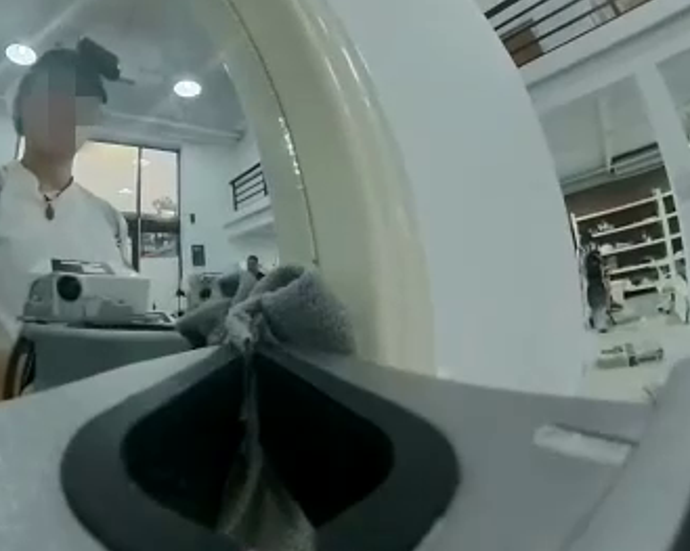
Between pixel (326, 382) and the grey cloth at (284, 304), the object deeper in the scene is the grey cloth at (284, 304).
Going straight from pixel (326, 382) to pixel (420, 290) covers 8 centimetres.
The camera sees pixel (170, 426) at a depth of 8 centimetres.
